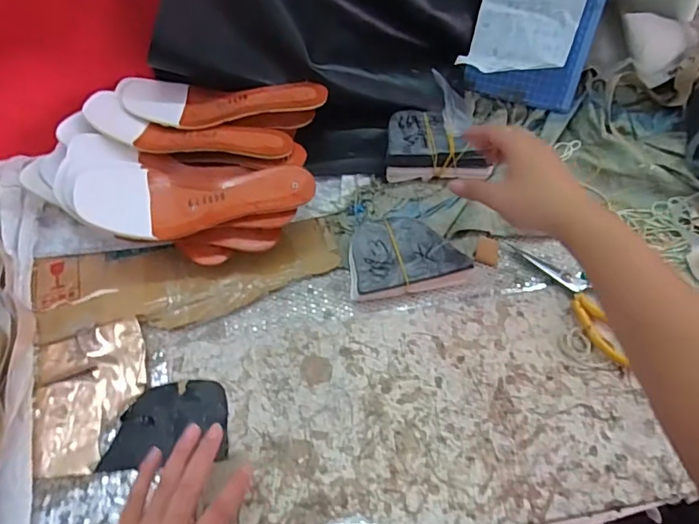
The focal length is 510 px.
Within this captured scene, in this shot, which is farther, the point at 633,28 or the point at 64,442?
the point at 633,28

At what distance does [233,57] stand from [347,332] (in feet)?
1.160

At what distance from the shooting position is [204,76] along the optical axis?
2.035 feet

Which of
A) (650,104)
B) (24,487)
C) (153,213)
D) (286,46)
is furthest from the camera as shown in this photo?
(650,104)

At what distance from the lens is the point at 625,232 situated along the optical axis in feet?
1.252

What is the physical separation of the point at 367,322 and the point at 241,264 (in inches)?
6.12

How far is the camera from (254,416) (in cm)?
48.3

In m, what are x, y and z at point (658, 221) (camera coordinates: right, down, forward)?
(0.364, -0.047, 0.601)

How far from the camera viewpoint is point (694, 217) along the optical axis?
589 millimetres

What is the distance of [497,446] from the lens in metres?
0.465

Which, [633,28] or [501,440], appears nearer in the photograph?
[501,440]

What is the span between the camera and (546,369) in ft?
1.665

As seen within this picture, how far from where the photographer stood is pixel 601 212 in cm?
39.5

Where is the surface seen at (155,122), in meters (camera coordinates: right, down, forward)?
(-0.228, -0.164, 0.600)

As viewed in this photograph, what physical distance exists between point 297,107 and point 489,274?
0.293 m

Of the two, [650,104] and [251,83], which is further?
[650,104]

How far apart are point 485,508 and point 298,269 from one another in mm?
300

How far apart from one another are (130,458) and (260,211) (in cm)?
26.6

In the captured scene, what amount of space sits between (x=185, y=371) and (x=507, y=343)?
32.7cm

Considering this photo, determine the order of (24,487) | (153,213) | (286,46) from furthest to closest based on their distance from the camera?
(286,46)
(153,213)
(24,487)

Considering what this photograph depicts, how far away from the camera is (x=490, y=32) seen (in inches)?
26.84

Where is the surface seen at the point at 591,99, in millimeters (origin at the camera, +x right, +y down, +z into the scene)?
(320, -215, 673)

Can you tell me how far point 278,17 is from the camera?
0.583 m
